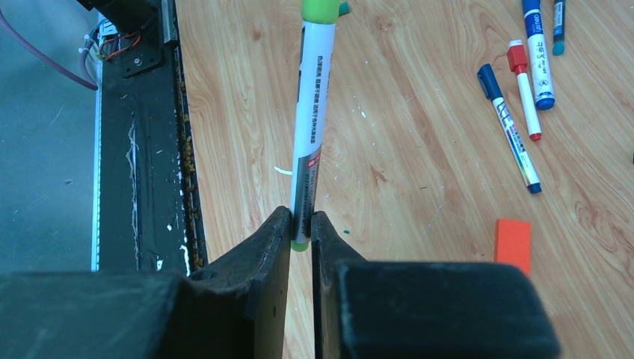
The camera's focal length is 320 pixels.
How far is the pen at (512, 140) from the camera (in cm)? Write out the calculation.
Physical size ≈ 14.0 cm
Opposite edges: (482, 66), (535, 194)
Size in pixels = √((535 − 482)² + (194 − 66)²) = 139 px
Distance = focal length × physical size ÷ size in pixels = 320 × 14.0 ÷ 139 = 32.2 cm
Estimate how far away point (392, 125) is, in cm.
34.7
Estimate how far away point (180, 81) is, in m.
0.45
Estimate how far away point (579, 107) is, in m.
0.30
